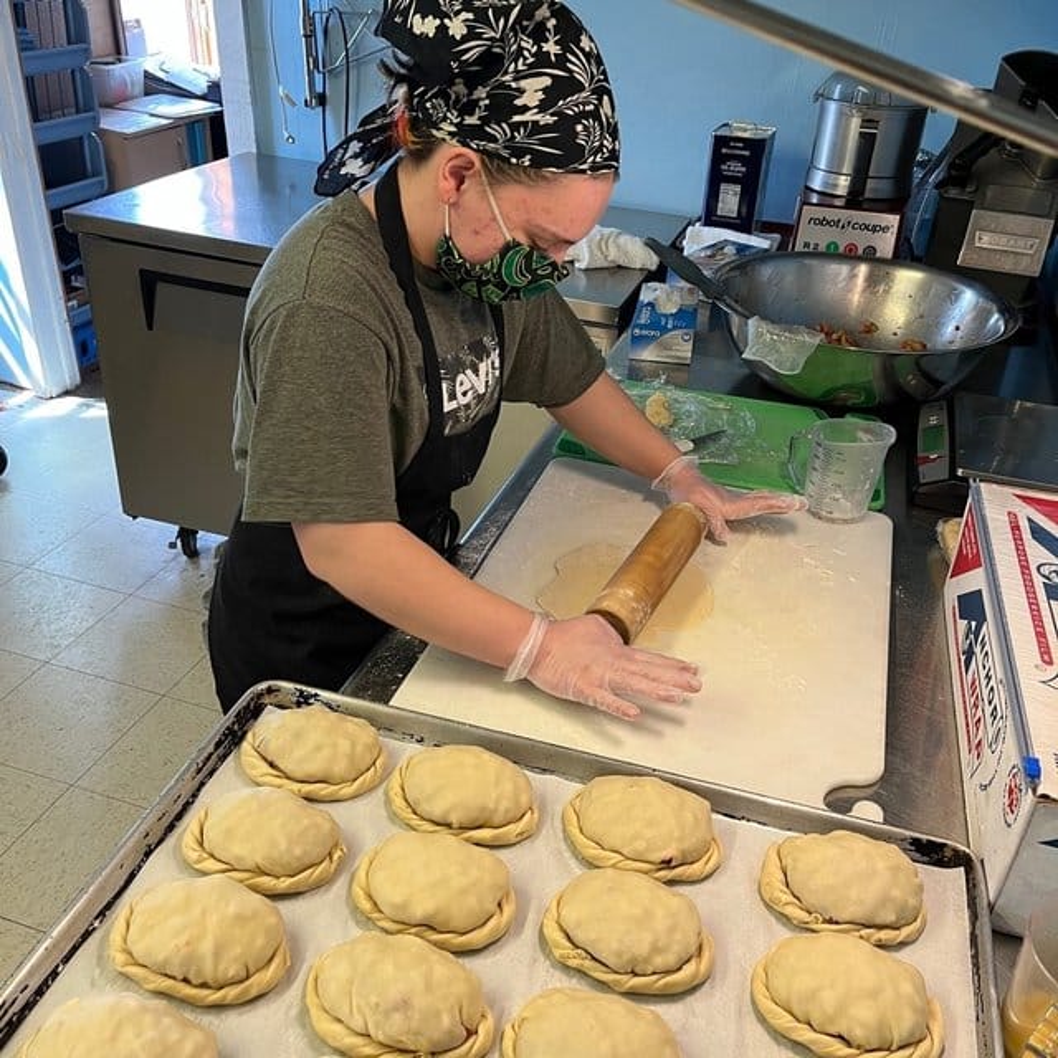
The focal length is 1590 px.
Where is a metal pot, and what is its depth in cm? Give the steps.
Position in the image: (862, 309)
Edges: (719, 300), (1010, 336)
Apparent span = √((1010 − 719)² + (336 − 300)²) = 293 px
Physical span ≈ 40.5 cm
Distance from the camera = focal length × physical span ÷ apparent span = 1590 × 40.5 ÷ 293 = 219.8 cm
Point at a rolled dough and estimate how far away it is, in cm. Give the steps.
Position in the image: (602, 567)
Edges: (549, 581), (711, 605)
Apparent span = √((711 − 549)² + (605 − 581)²) = 164 px
Physical span ≈ 18.0 cm
Distance from the camera = focal length × physical span ÷ apparent span = 1590 × 18.0 ÷ 164 = 174.5 cm
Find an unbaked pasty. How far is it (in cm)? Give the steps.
Position in the image: (200, 941)
Edges: (111, 933), (288, 949)
Apparent span = √((288 − 111)² + (949 − 933)²) = 178 px
Physical span ≈ 14.2 cm
Distance from the camera = focal length × physical span ÷ apparent span = 1590 × 14.2 ÷ 178 = 126.8 cm
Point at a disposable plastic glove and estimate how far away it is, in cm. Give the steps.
Position in the image: (599, 667)
Edges: (518, 648), (698, 690)
Apparent span = √((698 − 518)² + (690 − 648)²) = 185 px
Physical span ≈ 17.9 cm
Distance from the camera = focal length × physical span ÷ apparent span = 1590 × 17.9 ÷ 185 = 153.8 cm
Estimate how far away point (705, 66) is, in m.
2.725
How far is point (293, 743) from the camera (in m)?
1.428
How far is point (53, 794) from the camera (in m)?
2.544
